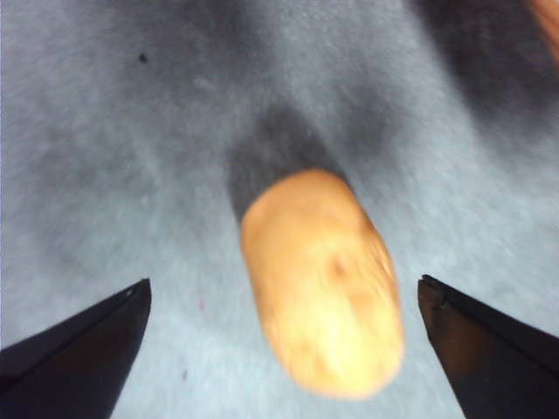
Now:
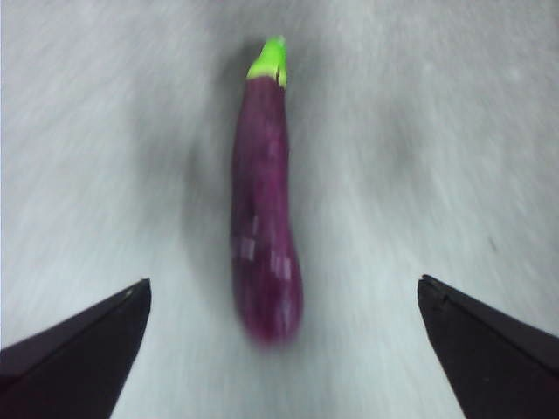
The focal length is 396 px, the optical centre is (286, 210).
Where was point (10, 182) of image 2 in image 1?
out of view
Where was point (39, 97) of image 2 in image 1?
out of view
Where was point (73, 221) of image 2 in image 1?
out of view
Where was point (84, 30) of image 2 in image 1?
out of view
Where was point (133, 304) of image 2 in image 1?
on the gripper
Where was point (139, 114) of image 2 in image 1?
out of view
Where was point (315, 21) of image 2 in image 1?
out of view
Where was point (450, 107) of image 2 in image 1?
out of view
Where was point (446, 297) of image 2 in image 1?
on the gripper
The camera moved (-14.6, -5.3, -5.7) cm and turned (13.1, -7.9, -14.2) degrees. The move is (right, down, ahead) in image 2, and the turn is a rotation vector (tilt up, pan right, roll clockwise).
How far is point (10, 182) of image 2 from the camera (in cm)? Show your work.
Same point in image 1: out of view, so can't triangulate
Depth ≈ 25.2 cm
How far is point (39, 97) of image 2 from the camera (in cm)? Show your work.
Same point in image 1: out of view, so can't triangulate
Depth ≈ 25.7 cm
